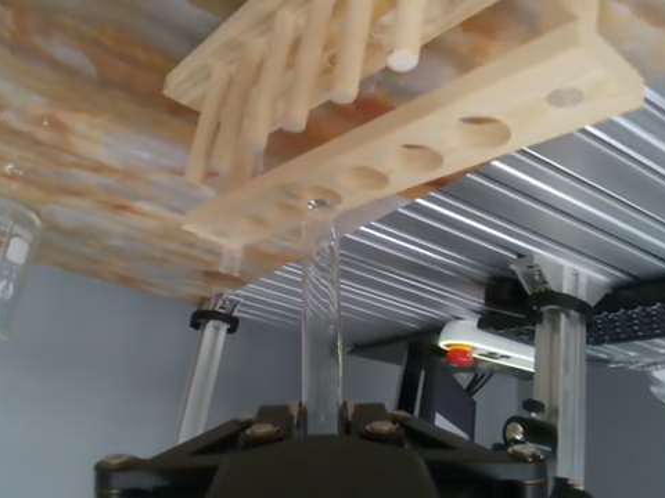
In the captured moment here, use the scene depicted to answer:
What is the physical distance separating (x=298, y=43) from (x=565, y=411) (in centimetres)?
36.9

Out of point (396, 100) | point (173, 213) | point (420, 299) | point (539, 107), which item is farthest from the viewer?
point (420, 299)

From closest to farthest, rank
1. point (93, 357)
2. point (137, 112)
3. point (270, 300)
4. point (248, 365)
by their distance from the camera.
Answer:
point (137, 112), point (270, 300), point (93, 357), point (248, 365)

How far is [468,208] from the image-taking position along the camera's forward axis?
1.508ft

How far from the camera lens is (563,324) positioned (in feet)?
1.73

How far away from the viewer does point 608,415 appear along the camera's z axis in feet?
4.95

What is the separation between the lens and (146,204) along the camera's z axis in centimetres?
54.6

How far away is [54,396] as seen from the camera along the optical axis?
0.92 meters

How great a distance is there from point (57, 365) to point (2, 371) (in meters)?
0.07

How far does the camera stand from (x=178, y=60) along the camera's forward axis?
0.34 metres

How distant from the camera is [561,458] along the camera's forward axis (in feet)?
1.58

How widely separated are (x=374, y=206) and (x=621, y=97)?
0.30m

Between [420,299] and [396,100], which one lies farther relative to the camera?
[420,299]

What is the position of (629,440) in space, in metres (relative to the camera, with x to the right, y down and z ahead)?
(0.710, 0.458, 1.507)

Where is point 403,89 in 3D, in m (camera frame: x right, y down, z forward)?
(0.038, -0.085, 0.331)

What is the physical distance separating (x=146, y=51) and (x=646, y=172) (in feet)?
0.97

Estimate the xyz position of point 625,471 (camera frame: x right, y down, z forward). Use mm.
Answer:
(690, 523, 1485)

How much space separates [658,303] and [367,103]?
0.34 meters

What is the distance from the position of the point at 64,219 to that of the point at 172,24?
0.37m

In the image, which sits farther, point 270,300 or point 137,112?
point 270,300

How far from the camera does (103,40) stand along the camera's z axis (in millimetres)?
332

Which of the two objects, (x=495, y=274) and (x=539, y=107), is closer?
(x=539, y=107)

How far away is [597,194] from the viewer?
409mm
